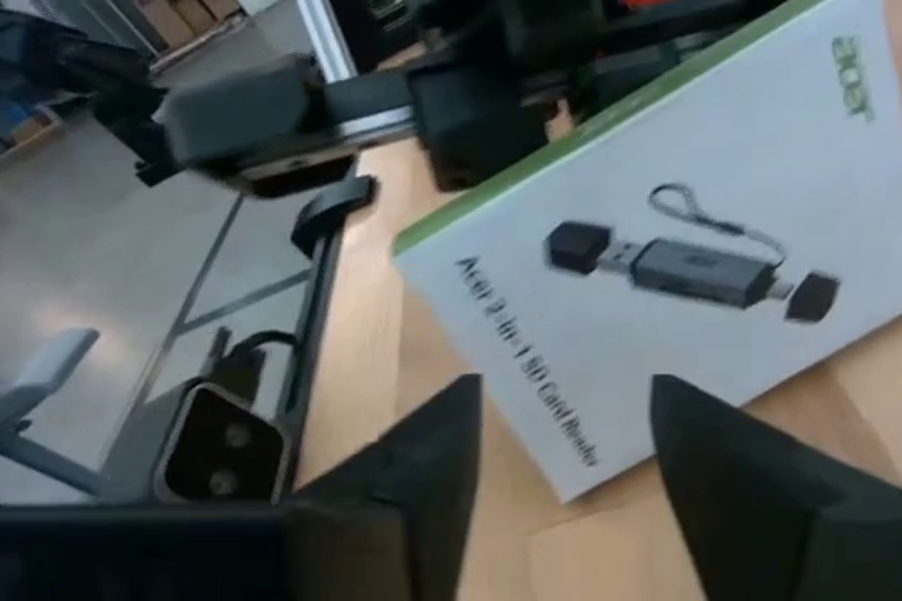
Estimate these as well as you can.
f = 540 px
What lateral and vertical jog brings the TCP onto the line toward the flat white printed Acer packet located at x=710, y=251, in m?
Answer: Right 0.033 m / up 0.025 m.
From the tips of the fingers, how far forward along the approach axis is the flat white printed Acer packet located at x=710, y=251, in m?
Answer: Roughly 0.021 m.
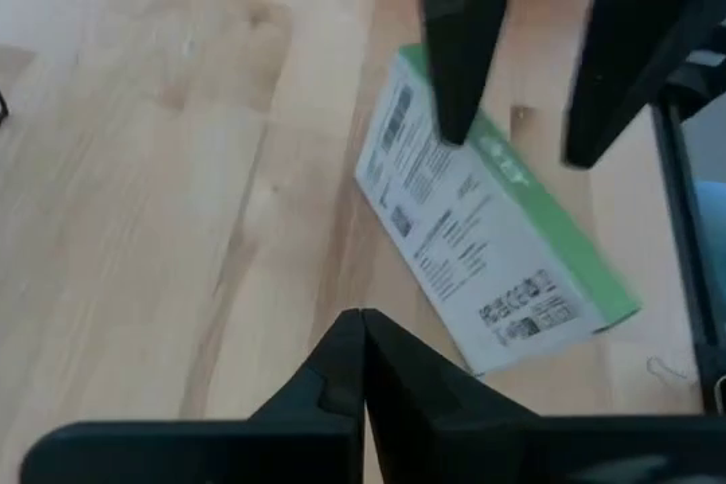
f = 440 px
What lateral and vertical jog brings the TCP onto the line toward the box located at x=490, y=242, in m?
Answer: Right 0.050 m / up 0.005 m.
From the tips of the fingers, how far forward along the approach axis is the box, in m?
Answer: Roughly 0.047 m.
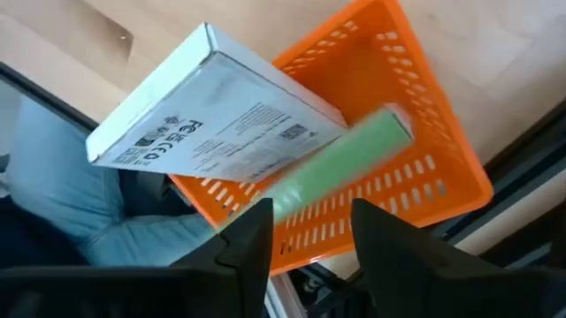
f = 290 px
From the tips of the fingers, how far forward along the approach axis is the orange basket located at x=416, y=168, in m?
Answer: Roughly 0.069 m.
